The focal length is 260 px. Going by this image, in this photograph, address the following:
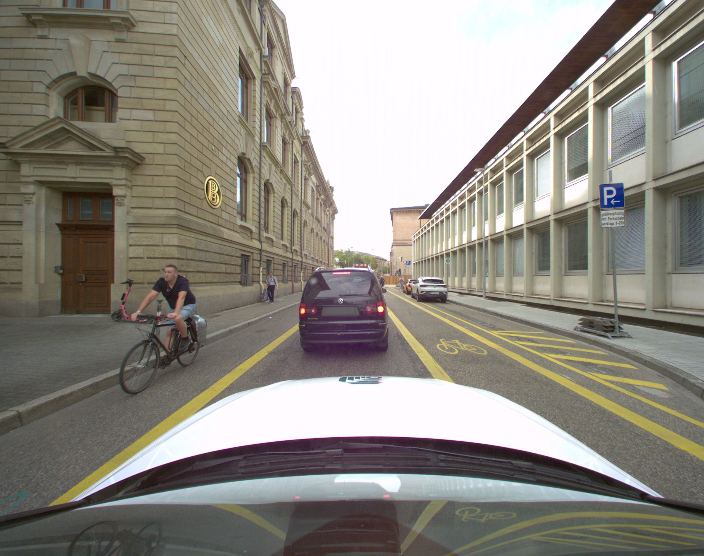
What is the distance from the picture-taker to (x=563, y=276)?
11.4 metres

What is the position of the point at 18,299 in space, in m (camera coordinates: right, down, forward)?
(-10.13, 0.67, 7.89)

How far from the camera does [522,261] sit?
14.5 metres

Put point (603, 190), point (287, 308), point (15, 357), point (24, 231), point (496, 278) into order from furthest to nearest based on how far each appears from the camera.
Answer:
point (496, 278) > point (287, 308) > point (24, 231) > point (603, 190) > point (15, 357)

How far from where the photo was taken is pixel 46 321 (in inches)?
293

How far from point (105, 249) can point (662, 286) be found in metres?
17.1

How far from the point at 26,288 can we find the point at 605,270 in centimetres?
1888

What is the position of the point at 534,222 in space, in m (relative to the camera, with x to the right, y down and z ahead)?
(8.68, -2.61, 12.85)

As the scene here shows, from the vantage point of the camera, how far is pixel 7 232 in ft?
26.3

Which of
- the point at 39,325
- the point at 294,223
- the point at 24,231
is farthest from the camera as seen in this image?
the point at 294,223

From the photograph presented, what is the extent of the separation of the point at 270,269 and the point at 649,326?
17526 mm

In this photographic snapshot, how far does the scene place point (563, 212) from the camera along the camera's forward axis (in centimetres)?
1103

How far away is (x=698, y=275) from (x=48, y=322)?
57.0 ft

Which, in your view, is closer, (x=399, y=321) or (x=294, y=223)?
(x=399, y=321)

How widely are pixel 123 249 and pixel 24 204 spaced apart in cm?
325

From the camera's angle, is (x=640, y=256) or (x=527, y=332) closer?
(x=527, y=332)

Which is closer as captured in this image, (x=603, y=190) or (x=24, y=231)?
(x=603, y=190)

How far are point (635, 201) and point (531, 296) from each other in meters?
5.78

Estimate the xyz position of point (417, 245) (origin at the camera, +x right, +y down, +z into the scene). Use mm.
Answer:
(9750, -4924, 42752)

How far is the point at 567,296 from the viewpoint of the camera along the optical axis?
36.8ft

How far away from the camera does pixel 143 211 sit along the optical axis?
326 inches

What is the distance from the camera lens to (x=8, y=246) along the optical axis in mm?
7985

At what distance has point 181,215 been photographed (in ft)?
28.0
